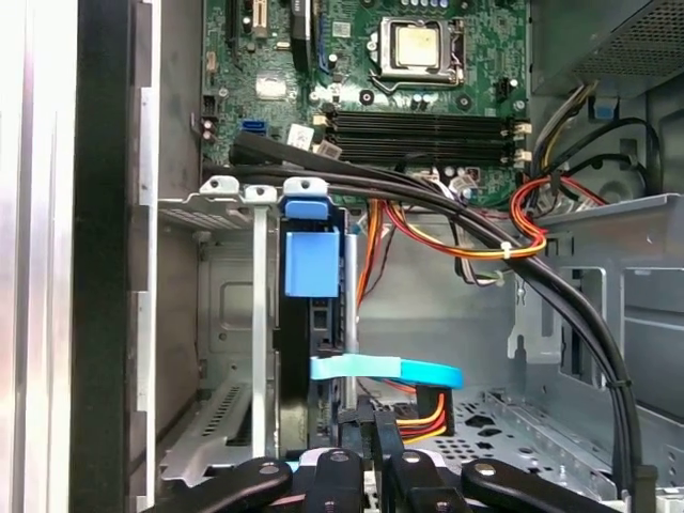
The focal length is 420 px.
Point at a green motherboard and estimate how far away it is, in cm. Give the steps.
Location: (252, 84)
Edge pixels: (203, 81), (525, 81)
Size in pixels = 525 − 203 = 322 px
Physical size ≈ 24.6 cm
Distance from the camera = focal length × physical size / size in pixels = 420 × 24.6 / 322 = 32.1 cm
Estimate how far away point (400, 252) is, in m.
0.334
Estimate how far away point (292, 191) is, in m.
0.170
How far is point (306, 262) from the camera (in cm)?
17.0
